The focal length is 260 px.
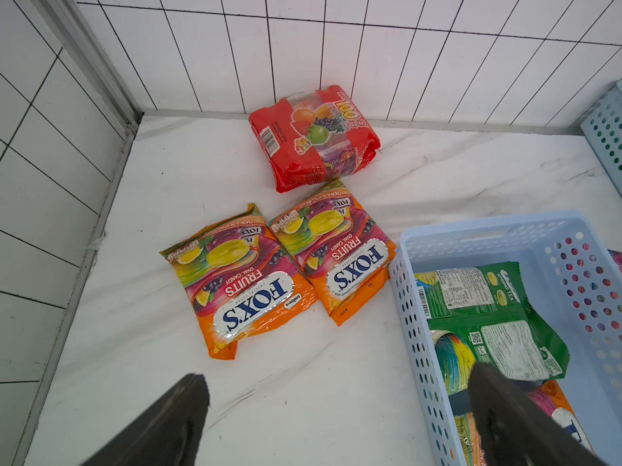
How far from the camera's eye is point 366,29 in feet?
1.20

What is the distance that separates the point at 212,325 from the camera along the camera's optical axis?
0.29 m

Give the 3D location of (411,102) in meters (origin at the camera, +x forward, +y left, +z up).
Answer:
(0.446, -0.174, 0.211)

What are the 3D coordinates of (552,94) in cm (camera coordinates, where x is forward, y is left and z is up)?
(45.7, -43.8, 23.6)

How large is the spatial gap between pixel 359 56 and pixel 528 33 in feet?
0.80

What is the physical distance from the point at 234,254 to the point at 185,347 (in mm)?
114

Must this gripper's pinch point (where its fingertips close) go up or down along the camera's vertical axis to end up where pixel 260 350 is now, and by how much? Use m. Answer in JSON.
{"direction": "down", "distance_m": 0.080}

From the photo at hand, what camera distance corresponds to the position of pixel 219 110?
0.47 meters

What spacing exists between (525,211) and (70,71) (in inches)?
27.62

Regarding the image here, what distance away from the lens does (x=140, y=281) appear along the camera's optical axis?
13.31 inches

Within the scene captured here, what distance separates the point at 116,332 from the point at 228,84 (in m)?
0.37

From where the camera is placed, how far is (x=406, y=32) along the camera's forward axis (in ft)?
1.19

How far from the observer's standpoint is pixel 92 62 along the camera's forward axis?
0.38 metres

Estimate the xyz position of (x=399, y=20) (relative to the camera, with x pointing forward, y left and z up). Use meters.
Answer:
(0.355, -0.122, 0.273)

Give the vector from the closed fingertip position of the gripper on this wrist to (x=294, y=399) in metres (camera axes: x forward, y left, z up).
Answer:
(0.199, 0.022, -0.124)

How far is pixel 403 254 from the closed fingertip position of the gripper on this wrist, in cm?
21.8

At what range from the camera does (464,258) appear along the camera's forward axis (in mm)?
371

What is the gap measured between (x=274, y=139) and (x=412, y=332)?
296mm

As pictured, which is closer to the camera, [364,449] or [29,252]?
[364,449]

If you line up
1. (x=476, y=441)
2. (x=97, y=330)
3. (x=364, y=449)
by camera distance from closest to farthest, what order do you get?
(x=476, y=441) < (x=364, y=449) < (x=97, y=330)

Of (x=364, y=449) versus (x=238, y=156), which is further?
(x=238, y=156)

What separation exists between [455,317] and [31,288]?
19.39 inches

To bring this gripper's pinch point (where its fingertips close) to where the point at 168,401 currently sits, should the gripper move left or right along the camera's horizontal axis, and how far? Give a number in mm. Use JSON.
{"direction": "left", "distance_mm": 42}

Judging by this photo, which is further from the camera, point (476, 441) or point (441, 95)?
point (441, 95)

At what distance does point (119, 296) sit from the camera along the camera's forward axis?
33.0 centimetres

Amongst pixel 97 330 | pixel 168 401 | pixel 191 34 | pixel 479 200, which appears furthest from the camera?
pixel 479 200

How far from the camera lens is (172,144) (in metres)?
0.43
